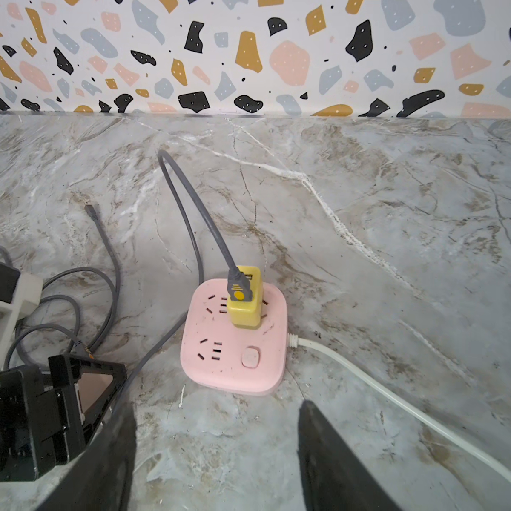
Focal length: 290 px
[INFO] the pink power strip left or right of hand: Right
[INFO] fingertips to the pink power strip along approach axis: 12.9 centimeters
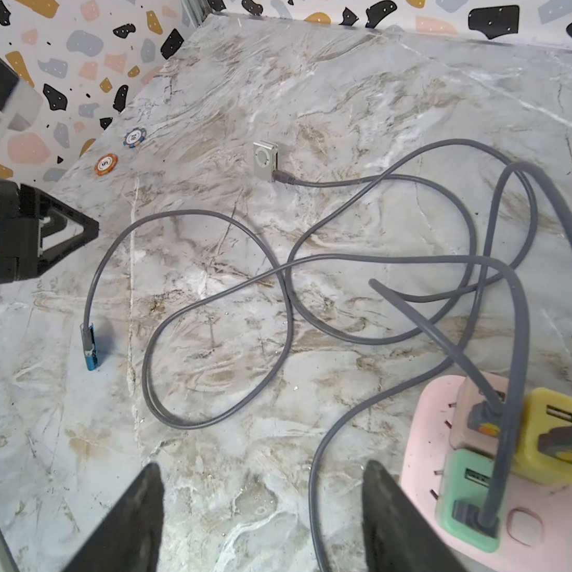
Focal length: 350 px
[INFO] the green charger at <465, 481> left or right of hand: Right
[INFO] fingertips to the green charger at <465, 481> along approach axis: 5.7 centimeters
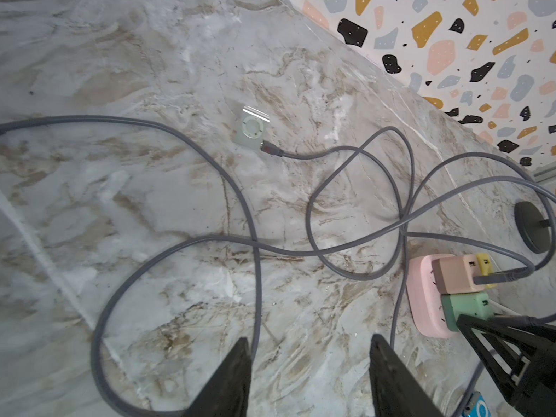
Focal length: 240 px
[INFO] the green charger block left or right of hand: Right
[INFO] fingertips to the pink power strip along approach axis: 16.6 centimeters
